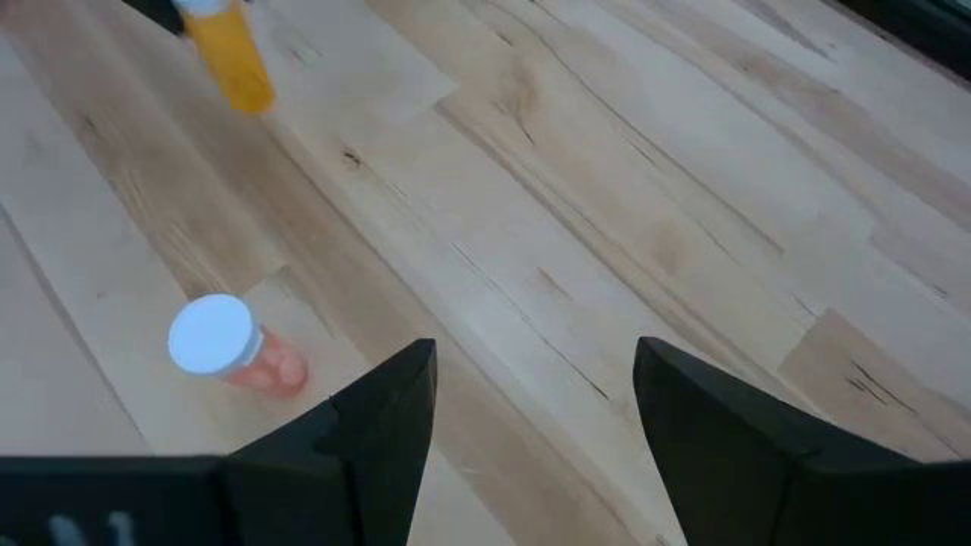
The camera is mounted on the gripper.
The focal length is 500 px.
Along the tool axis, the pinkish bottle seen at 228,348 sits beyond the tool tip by 4.0 centimetres.
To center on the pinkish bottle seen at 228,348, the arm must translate left.
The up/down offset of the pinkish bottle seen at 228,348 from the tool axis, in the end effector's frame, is 2.0 centimetres down.
